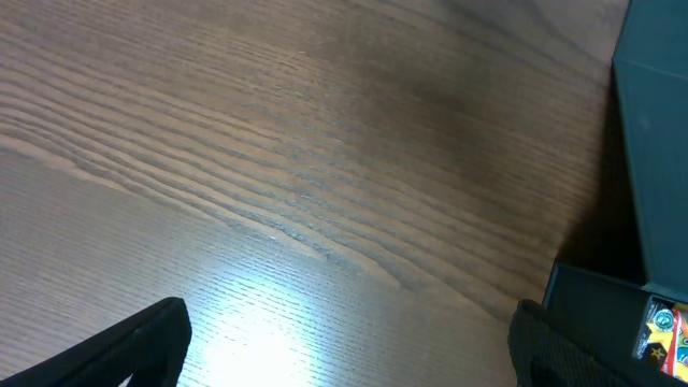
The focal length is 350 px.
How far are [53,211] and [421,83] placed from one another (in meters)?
0.298

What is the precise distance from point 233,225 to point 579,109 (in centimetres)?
28.2

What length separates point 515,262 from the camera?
267 millimetres

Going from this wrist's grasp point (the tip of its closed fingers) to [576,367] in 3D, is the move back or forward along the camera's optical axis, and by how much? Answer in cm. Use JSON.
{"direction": "back", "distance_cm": 2.7}

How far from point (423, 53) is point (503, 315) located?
0.693 feet

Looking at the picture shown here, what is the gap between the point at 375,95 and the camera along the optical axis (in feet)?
0.877

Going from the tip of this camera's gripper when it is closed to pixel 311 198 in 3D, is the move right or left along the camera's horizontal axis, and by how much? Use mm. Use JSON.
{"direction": "left", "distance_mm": 26}

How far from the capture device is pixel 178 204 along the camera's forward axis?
0.868ft

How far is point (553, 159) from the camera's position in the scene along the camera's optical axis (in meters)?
0.268

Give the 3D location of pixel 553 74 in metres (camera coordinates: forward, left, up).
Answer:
(0.269, -0.161, 0.093)

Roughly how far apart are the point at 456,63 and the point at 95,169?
0.288 metres

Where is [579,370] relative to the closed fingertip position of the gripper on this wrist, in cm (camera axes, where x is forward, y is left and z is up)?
(-2.8, -4.6, -0.1)

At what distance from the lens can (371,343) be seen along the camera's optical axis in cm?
26.6

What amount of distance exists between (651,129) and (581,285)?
120 mm

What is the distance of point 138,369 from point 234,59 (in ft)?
0.791

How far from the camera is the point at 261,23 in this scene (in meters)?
0.267

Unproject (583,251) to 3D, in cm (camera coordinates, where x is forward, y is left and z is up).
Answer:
(26.8, -18.3, -4.4)

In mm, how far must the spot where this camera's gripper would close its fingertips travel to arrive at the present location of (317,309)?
179

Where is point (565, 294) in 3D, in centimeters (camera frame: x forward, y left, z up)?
(25.1, -15.9, -7.2)

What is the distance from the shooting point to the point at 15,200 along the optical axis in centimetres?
26.3

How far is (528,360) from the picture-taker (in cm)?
8.5

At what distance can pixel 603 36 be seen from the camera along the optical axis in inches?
10.64
